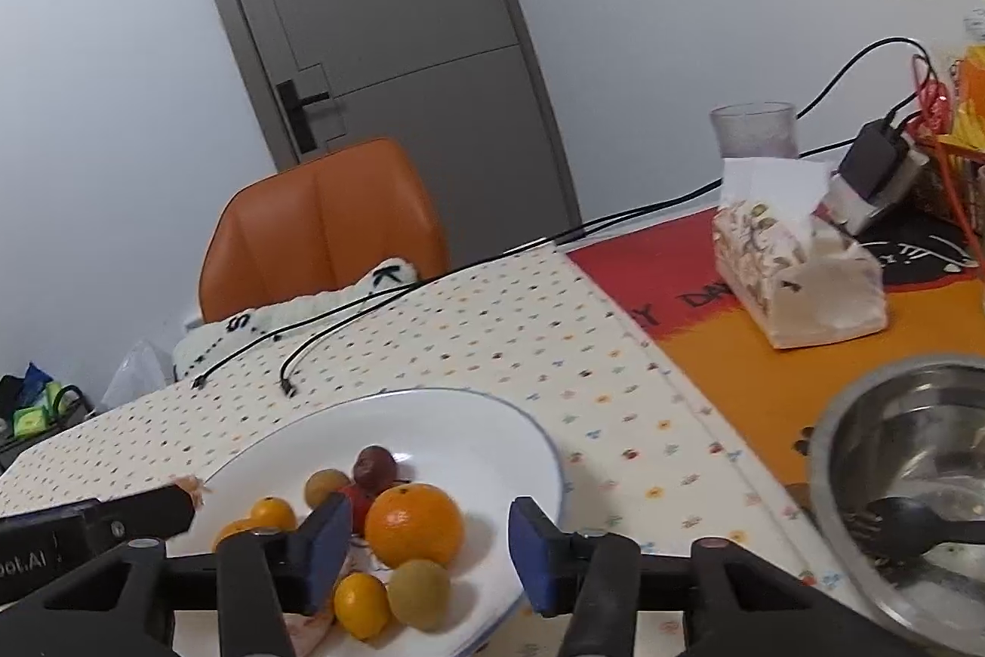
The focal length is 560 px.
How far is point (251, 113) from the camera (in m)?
1.547
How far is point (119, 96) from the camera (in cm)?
143.8
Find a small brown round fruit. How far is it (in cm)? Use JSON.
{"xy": [375, 471], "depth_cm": 28.7}
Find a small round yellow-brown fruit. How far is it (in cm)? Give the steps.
Pixel: (417, 590)
Endpoints: (387, 590), (449, 598)
Size in the image = sqrt((449 - 387)**2 + (598 - 590)**2) = 63 px
Physical size ~ 2.3 cm
Distance = focal length * physical size / size in the image = 560 * 2.3 / 63 = 20.4 cm
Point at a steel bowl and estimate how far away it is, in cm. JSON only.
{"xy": [900, 440], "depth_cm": 16.5}
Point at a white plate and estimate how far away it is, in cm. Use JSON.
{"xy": [468, 444], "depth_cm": 28.3}
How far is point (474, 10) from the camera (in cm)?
149.5
